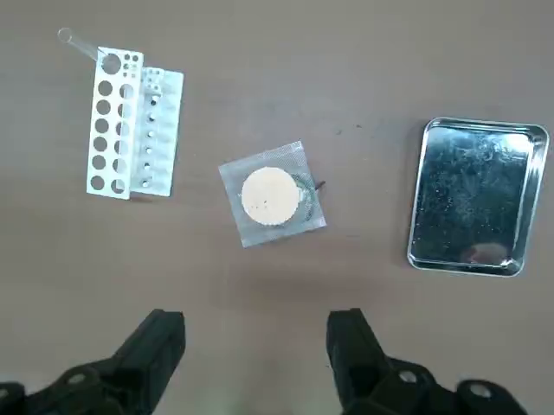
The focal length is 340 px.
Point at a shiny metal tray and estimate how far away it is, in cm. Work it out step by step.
Pixel: (476, 194)
Endpoints: (465, 273), (488, 121)
Span in the image = sqrt((488 - 465)^2 + (273 - 121)^2) = 154 px
True span: about 26.8 cm
Depth = focal length * true span / span in the image = 340 * 26.8 / 154 = 59.2 cm
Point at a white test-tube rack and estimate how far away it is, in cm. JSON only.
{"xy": [131, 122], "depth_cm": 50.6}
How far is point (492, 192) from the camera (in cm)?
58.2
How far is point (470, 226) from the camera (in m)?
0.59
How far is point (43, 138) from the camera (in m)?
0.61
